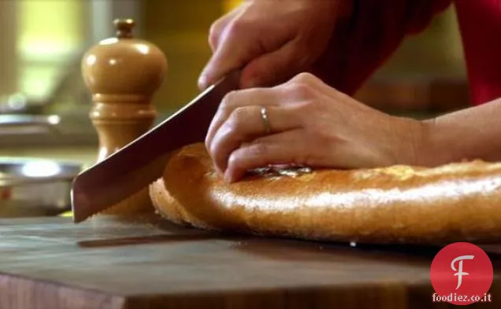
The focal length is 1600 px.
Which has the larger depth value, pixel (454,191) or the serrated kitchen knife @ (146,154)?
serrated kitchen knife @ (146,154)
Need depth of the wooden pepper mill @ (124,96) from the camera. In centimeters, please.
142.7
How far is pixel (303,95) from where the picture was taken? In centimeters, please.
122.8
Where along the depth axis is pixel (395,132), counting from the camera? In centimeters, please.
121.8
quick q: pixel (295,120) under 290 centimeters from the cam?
Yes.
